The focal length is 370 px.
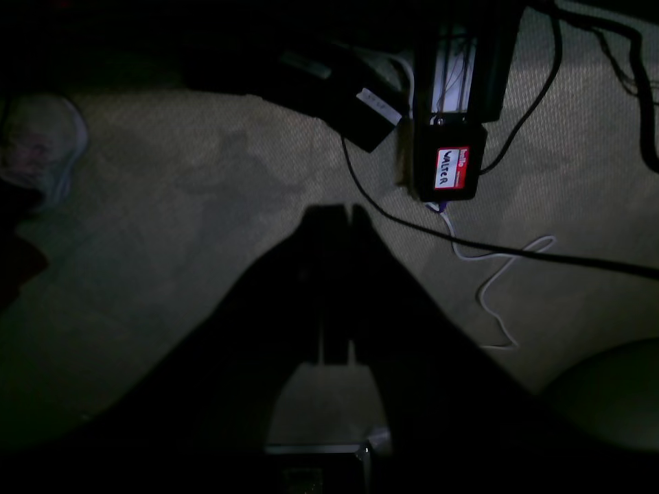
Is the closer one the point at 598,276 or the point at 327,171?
the point at 327,171

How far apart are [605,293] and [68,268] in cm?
121.2

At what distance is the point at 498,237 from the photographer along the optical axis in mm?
788

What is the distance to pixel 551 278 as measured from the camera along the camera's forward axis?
2.767 ft

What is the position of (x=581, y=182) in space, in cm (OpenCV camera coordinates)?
(48.0, -12.2, 70.7)

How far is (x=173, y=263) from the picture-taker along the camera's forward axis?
81.3 centimetres

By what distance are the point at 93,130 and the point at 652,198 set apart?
1.052 m

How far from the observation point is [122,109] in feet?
2.082

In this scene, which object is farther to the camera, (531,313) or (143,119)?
(531,313)

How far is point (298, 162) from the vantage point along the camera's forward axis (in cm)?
68.8

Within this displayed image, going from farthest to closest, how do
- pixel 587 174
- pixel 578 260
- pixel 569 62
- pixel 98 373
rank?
pixel 98 373
pixel 578 260
pixel 587 174
pixel 569 62

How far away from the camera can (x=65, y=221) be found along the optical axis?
0.748 metres

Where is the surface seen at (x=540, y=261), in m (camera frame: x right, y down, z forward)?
(0.466, 0.033, 0.819)

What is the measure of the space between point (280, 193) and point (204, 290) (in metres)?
0.310

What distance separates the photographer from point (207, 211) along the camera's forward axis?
2.451 ft

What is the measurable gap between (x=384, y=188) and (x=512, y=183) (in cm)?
24.7

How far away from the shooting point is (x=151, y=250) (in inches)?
31.24
